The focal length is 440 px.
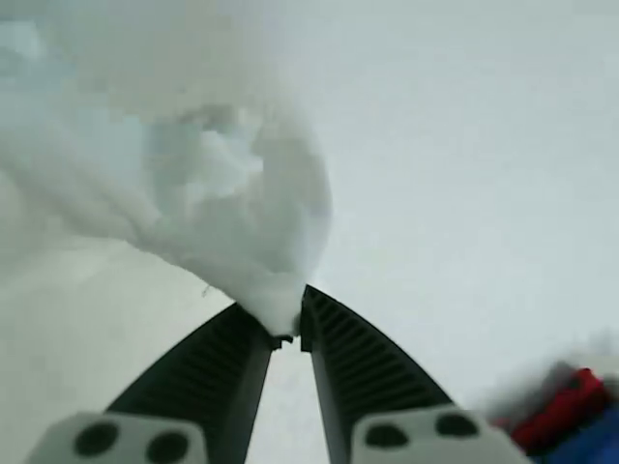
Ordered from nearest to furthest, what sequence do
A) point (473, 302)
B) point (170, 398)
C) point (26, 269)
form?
point (170, 398) < point (26, 269) < point (473, 302)

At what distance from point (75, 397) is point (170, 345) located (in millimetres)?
56

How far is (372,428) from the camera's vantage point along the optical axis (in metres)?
0.061

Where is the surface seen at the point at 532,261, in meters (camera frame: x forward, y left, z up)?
(0.288, -0.149, -0.023)

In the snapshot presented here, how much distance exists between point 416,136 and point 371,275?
91mm

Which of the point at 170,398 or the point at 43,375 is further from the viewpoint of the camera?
the point at 43,375

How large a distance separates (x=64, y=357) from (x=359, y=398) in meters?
0.222

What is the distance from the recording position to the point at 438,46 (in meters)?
0.277

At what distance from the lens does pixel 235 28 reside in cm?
25.1

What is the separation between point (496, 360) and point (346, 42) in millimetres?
222

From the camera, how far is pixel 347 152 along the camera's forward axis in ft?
0.866

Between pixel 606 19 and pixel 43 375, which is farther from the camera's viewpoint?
pixel 606 19

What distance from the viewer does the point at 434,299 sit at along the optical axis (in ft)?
0.905

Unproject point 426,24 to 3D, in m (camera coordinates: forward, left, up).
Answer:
(0.275, -0.076, 0.126)

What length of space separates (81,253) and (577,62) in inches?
12.97

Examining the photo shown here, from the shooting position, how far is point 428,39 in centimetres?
27.5

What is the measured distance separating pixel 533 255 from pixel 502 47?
13.6 centimetres

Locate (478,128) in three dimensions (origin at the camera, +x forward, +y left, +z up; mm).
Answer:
(281, -111, 63)

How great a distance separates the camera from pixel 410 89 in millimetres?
273

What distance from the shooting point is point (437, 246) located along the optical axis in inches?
10.83

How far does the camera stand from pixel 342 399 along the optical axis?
0.233ft

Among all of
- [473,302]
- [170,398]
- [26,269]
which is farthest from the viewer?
[473,302]
